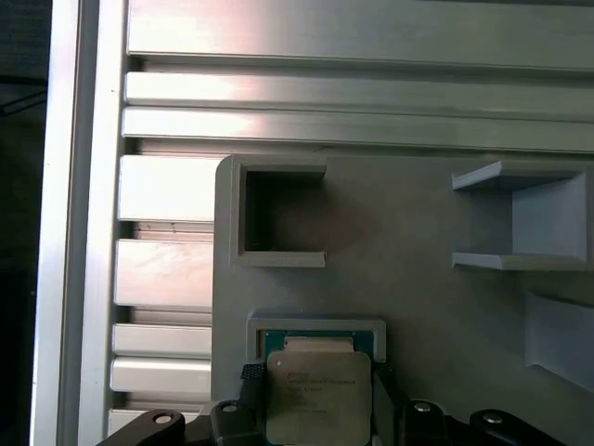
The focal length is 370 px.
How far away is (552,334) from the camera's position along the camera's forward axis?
15.1 cm

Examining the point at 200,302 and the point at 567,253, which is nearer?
the point at 567,253

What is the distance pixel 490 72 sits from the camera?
0.174 m

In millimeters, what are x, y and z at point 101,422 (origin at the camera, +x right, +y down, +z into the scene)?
(-91, 92, 171)

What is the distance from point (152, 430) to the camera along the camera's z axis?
9.4 centimetres

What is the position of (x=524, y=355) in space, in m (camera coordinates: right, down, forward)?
(0.103, 0.058, 0.164)

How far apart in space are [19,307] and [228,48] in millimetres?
1142

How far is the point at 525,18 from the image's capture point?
17.4 cm

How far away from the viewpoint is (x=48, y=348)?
0.172m

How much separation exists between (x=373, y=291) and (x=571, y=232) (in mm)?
77

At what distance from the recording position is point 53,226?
6.81 inches

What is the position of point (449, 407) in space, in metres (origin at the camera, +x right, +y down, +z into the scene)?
(0.069, 0.081, 0.164)

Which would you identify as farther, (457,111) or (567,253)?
(457,111)

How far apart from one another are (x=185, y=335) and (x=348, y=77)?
0.145 metres

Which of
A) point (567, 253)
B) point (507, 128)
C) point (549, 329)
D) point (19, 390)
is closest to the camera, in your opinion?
point (567, 253)

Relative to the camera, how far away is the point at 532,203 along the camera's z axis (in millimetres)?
152

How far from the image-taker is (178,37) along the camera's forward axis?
0.175 meters

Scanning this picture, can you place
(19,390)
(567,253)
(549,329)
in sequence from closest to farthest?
(567,253) → (549,329) → (19,390)

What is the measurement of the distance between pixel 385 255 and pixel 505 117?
0.089 metres

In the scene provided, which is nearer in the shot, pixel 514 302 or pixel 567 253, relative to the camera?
pixel 567 253

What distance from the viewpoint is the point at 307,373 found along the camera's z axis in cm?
14.0

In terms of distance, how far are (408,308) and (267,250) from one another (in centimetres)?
6.8

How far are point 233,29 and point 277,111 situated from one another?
0.148 ft
